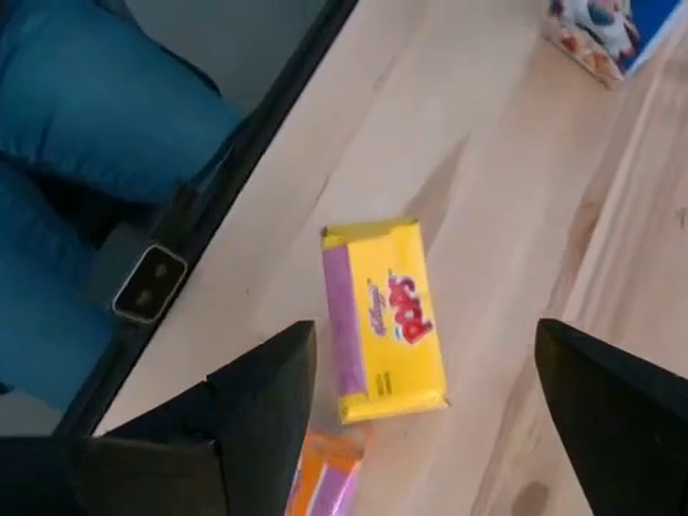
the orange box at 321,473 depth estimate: 16.5 cm
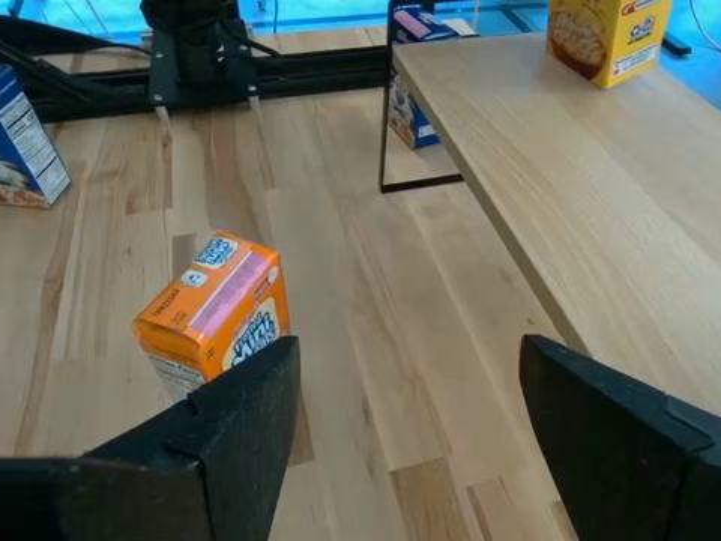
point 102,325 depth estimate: 38.1 cm
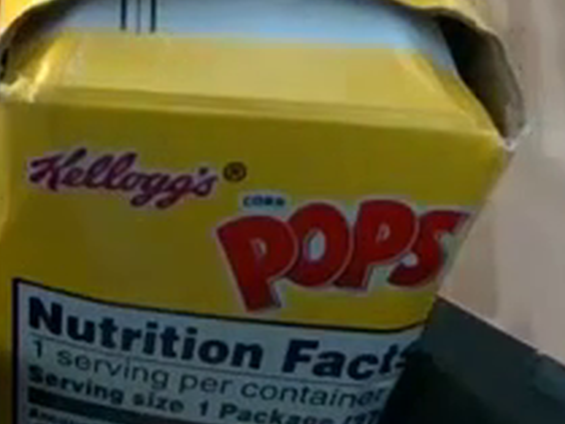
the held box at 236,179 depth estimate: 6.4 cm
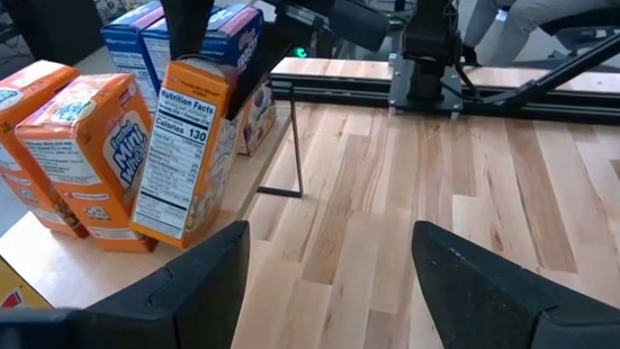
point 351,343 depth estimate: 37.0 cm
